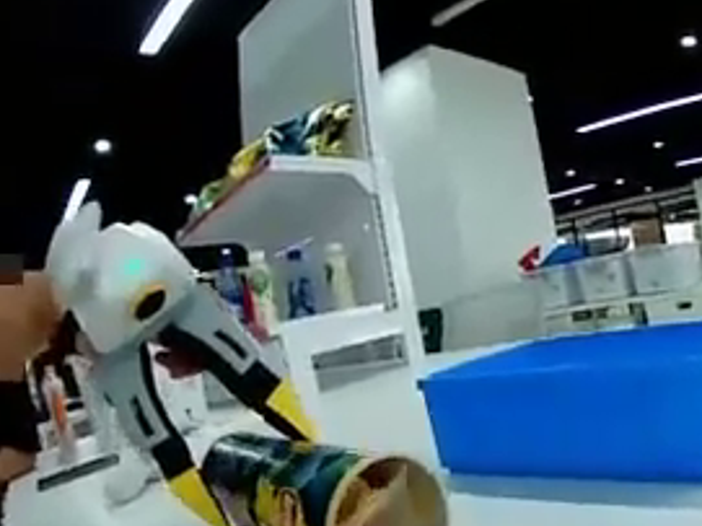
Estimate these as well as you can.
**Between the surface at x=591, y=268 and the surface at x=79, y=320, how far is it in mm? Roughly is fine.**
As the crow flies, the surface at x=79, y=320 to the surface at x=591, y=268 is 2619 mm.

**Report the depth difference of the surface at x=169, y=501 with respect to the surface at x=154, y=307. Report lengths in mm. Roughly is fine.**
Relative to the camera, the surface at x=169, y=501 is deeper than the surface at x=154, y=307 by 199 mm.

**Give me the depth of the surface at x=591, y=268. Report lengths in mm. Roughly is fine.**
The distance from the camera to the surface at x=591, y=268 is 2541 mm.

**Compute the depth of the surface at x=169, y=449 in camera coordinates. Report lengths in mm. Roughly is fine.**
The surface at x=169, y=449 appears at a camera distance of 310 mm.

**Which is the more faraway one, the surface at x=358, y=117 or the surface at x=79, y=320?**
In this photo, of the surface at x=358, y=117 and the surface at x=79, y=320, the more distant one is the surface at x=358, y=117.

**How far does the surface at x=226, y=501 lie from the point of view of this shot in mm? Roughly is fine.**
Along the camera's viewing axis, the surface at x=226, y=501 is 307 mm out.

**I want to know how far the surface at x=154, y=307 is from the surface at x=169, y=449. Report lengths in mm. Roughly is fine.**
Taking depth into account, the surface at x=154, y=307 and the surface at x=169, y=449 are 84 mm apart.

**The surface at x=358, y=117 to the surface at x=226, y=501, how far in mm? Roughly is fine.**
The actual distance between the surface at x=358, y=117 and the surface at x=226, y=501 is close to 1232 mm.

